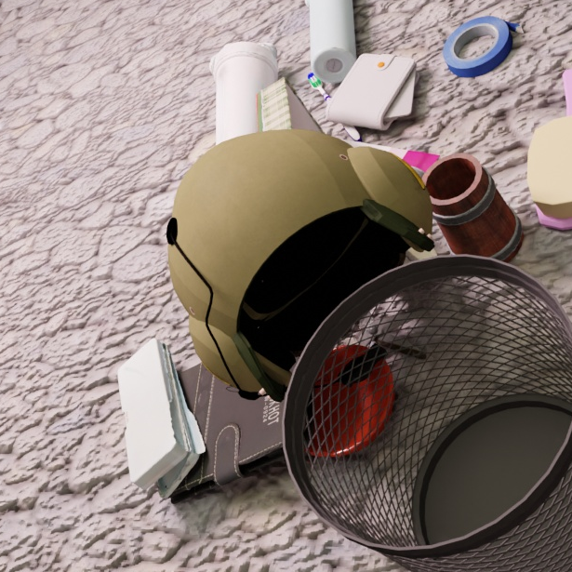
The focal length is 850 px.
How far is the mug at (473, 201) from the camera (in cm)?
89.5
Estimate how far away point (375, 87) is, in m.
1.10
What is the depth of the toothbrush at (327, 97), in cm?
117.7
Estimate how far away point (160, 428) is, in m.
0.91
